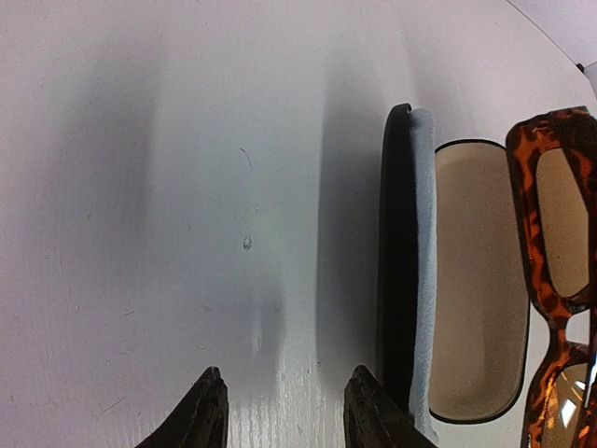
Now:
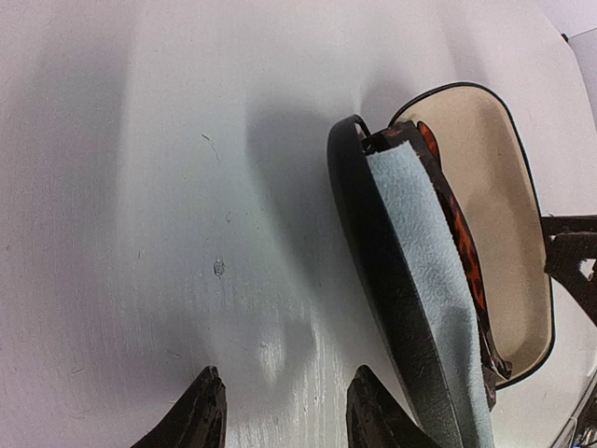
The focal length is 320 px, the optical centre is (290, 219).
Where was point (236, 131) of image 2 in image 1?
[266, 146]
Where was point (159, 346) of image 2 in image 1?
[196, 299]
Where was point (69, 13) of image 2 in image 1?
[143, 52]
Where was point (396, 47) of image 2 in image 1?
[398, 83]
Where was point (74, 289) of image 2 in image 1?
[137, 249]
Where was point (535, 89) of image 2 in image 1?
hidden
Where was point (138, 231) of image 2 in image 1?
[190, 211]
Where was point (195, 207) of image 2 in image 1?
[233, 198]
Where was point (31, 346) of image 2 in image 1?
[94, 290]
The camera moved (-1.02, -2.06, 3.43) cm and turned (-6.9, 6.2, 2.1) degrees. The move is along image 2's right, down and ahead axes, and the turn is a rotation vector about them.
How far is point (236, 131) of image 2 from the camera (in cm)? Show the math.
Same point in image 1: (266, 146)
Lens distortion: small
Without the rotation = (266, 146) rotated by (6.9, -6.2, -2.1) degrees = (226, 104)
Shift in y = 104 - 131 = -27 px
Pixels from centre = 104 - 219 = -115 px
Depth = (focal length * move down - pixels from centre * move ahead) / shift = (320 * (-2.06) - (-115) * 3.43) / (-27) = (-659.2 - (-394.45)) / (-27) = -264.75 / (-27) = 9.8 cm
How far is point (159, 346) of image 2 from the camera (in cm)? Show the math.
Same point in image 1: (196, 299)
Lens distortion: too large to triangulate
Estimated depth: about 9.0 cm
